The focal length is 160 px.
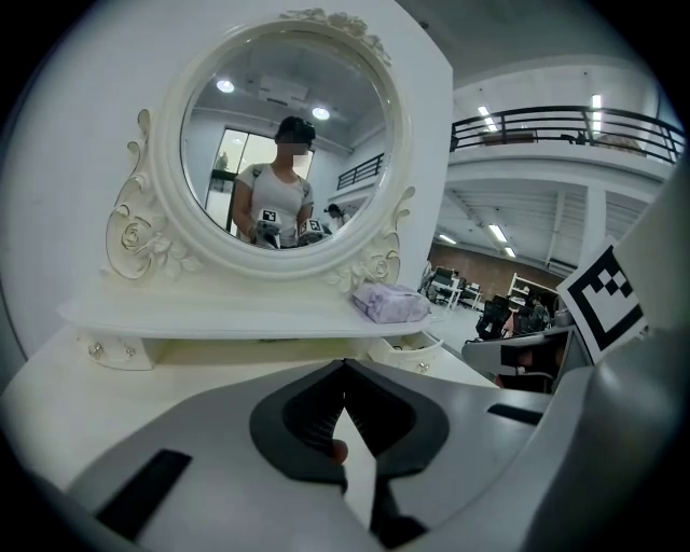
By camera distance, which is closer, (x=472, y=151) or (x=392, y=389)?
(x=392, y=389)

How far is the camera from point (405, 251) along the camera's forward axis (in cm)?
48.8

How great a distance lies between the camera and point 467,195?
2507 mm

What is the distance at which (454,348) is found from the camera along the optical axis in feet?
7.339

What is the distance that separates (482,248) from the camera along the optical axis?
4.059 meters

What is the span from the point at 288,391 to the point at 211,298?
0.938 feet

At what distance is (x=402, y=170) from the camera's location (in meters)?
0.344

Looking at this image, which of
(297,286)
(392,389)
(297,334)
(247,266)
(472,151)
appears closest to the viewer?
(392,389)

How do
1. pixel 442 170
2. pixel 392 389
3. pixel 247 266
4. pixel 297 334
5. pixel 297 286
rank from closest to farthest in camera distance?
pixel 392 389, pixel 297 334, pixel 247 266, pixel 297 286, pixel 442 170

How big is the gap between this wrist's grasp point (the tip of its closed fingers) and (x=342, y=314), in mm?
221

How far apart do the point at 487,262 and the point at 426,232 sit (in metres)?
5.292

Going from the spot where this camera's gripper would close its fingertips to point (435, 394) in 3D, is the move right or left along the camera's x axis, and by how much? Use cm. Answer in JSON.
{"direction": "right", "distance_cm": 3.4}

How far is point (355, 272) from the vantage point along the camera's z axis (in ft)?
1.242

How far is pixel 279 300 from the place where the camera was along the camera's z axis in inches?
12.53

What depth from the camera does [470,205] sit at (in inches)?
111.58

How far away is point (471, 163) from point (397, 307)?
2902 mm

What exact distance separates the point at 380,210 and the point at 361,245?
9.0 cm

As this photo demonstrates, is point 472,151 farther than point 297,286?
Yes

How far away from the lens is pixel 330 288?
1.207 feet

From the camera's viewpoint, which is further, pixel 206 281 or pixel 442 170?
pixel 442 170

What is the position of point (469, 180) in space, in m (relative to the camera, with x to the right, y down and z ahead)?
(1.873, -1.451, 1.859)

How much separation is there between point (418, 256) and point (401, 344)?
303mm

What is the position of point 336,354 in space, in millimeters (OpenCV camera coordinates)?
(-14, 166, 335)

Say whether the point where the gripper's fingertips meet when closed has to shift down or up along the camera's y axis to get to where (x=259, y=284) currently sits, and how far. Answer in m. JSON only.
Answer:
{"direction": "up", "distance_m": 0.042}

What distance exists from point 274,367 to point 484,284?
5.812 m

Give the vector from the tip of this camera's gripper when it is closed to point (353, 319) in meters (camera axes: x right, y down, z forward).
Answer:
(0.011, 0.029, 0.205)

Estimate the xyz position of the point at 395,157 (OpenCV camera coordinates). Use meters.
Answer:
(0.125, -0.293, 0.336)
